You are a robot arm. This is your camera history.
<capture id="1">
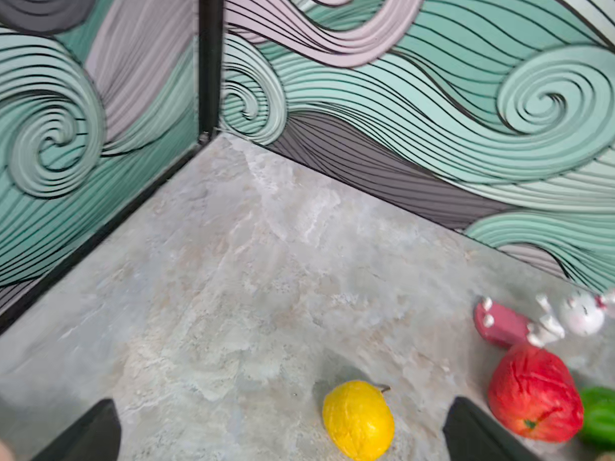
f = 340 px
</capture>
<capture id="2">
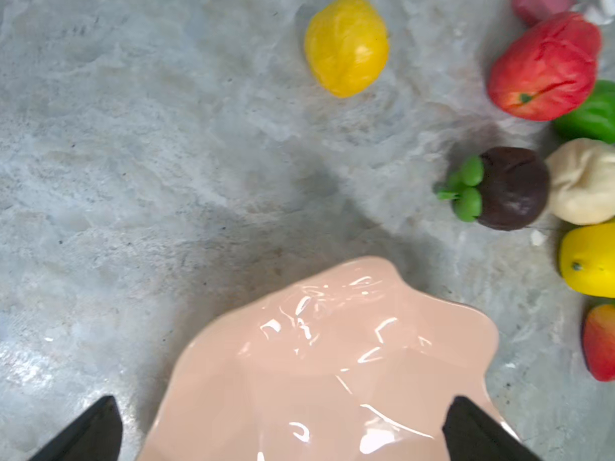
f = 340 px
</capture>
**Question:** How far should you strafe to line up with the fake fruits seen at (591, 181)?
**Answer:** Best guess: 24 cm right.

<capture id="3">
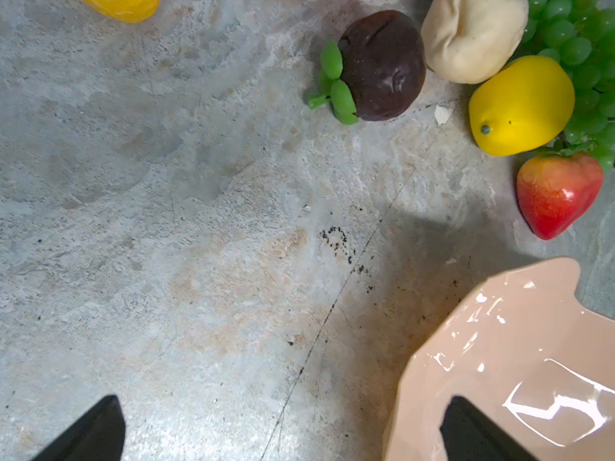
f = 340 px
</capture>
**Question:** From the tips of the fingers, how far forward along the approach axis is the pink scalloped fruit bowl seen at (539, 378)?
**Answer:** Still 13 cm.

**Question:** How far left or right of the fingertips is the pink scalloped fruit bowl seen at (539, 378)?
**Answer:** For the pink scalloped fruit bowl seen at (539, 378): 21 cm right.

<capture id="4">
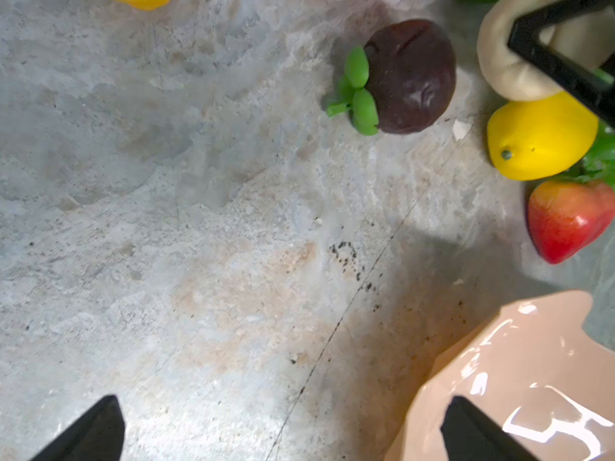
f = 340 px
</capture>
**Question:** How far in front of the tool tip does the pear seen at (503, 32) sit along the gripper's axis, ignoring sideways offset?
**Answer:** Around 16 cm to go.

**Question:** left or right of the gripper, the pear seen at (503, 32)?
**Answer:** That's right.

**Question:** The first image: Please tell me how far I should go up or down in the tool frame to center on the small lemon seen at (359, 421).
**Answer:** Roughly 16 cm down.

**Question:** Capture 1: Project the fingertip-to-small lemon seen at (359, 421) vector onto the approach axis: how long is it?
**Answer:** The small lemon seen at (359, 421) is 11 cm ahead.

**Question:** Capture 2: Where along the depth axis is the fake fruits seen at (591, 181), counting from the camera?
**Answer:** Estimated at 26 cm.

